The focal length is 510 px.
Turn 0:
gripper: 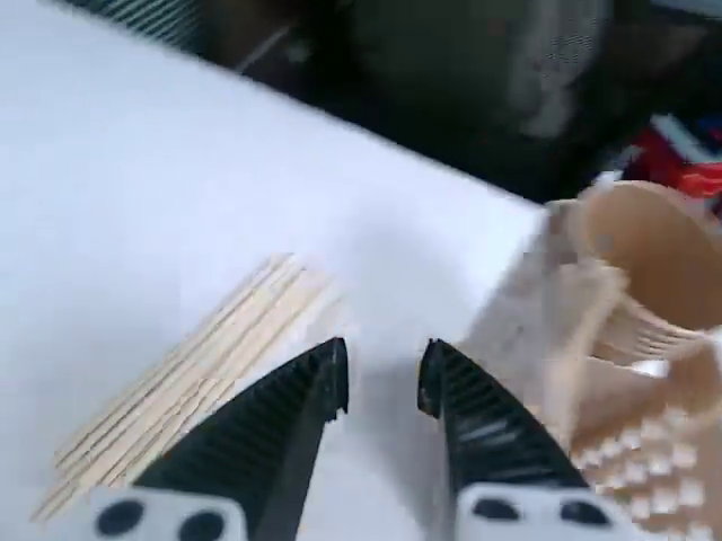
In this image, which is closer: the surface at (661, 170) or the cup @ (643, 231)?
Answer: cup @ (643, 231)
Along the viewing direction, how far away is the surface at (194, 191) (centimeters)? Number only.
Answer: 40.8
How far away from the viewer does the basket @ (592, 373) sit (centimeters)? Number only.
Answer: 23.1
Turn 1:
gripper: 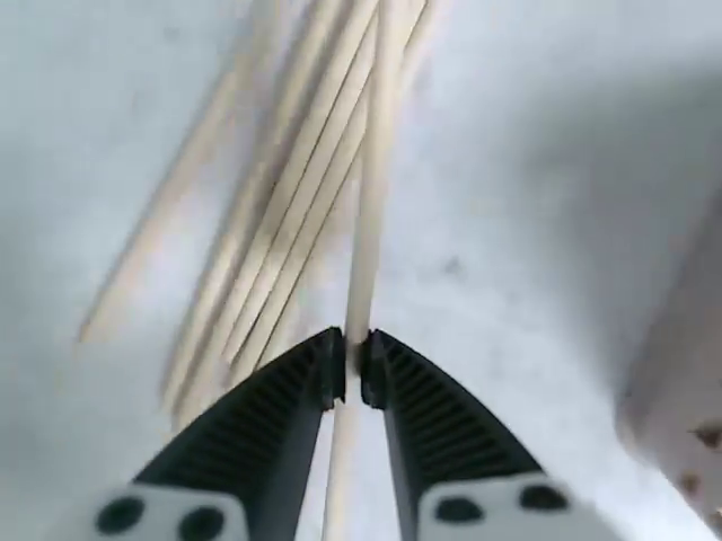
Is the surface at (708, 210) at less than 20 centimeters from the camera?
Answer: yep
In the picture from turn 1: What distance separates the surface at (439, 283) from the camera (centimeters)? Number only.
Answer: 16.6
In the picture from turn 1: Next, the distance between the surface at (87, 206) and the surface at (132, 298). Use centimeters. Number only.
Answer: 3.3
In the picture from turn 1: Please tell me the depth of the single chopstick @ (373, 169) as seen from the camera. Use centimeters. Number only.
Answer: 13.2
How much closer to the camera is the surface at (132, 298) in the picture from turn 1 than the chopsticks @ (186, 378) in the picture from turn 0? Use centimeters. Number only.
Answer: 15.1
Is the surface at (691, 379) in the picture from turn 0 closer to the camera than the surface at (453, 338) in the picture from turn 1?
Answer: nope
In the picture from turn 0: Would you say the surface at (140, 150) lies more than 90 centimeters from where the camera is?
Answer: nope
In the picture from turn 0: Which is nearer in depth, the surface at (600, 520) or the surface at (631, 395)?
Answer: surface at (600, 520)
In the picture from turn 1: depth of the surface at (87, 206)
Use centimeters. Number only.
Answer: 16.3
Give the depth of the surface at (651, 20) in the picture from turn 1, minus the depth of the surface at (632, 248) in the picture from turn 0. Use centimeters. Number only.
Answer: -10.6
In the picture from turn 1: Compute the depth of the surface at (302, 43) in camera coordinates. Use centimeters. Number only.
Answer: 14.7
